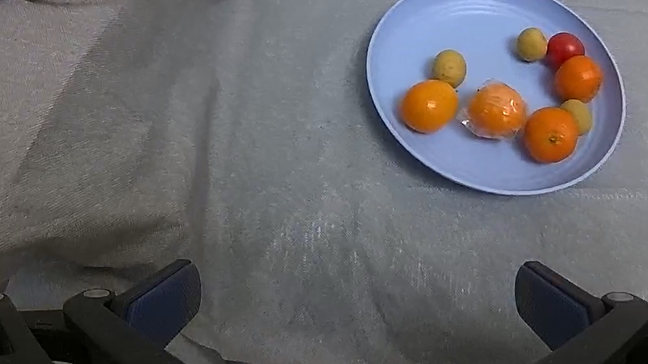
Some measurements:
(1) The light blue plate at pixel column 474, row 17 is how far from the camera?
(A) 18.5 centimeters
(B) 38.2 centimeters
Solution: B
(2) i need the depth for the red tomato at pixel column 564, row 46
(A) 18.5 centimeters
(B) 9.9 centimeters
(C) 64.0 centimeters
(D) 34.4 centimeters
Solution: D
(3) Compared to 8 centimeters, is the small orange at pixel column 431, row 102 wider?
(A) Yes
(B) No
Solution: B
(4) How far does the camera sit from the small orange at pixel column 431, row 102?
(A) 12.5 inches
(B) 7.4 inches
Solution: A
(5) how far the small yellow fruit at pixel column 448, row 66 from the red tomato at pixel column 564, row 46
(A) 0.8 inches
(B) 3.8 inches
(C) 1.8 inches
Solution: B
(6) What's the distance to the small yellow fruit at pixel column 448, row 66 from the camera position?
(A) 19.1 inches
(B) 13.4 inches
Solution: B
